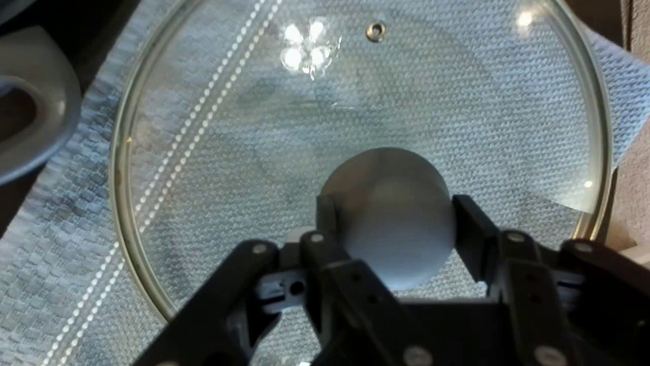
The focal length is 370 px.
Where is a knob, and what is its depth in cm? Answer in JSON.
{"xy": [388, 244], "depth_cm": 14.9}
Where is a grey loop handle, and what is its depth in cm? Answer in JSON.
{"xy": [46, 101], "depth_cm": 20.3}
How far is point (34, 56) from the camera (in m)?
0.199
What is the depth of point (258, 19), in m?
0.232
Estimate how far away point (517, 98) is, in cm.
27.3
